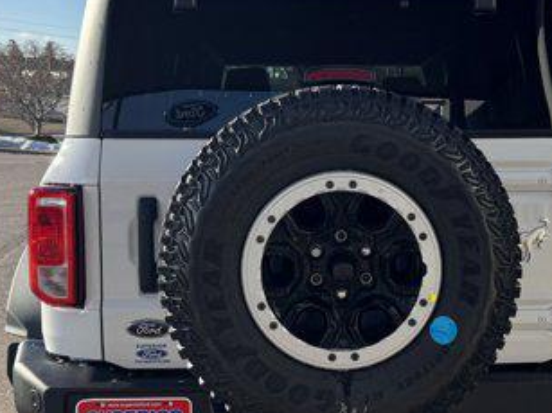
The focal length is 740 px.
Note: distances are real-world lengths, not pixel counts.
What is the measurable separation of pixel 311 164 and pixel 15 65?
33159 mm

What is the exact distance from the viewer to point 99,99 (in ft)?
7.57

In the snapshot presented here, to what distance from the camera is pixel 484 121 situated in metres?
2.68

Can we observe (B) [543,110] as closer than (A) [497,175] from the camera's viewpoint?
No

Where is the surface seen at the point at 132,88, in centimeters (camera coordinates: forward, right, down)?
(252, -48, -39)

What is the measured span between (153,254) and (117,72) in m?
0.64

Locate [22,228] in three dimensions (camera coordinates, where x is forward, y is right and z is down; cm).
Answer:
(987, -322, 28)

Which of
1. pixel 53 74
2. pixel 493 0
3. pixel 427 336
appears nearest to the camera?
pixel 427 336

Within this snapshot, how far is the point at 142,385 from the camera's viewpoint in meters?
2.14

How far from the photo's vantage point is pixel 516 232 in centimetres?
192

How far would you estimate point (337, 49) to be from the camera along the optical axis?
2.96 metres

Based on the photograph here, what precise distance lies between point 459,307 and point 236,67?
1463 mm

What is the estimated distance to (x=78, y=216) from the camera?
220 centimetres

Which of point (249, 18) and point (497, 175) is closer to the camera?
point (497, 175)

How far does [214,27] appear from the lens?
2876 millimetres

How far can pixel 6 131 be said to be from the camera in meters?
35.6

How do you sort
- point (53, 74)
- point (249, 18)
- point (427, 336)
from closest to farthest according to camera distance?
1. point (427, 336)
2. point (249, 18)
3. point (53, 74)

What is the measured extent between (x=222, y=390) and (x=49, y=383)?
0.57 metres

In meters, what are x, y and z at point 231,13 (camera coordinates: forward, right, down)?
(2.79, -0.17, -0.73)

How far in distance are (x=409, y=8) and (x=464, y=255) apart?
1.18m

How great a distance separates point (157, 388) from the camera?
2.11 metres

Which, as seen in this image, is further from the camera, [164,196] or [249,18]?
[249,18]

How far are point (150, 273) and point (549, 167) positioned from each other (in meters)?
1.22
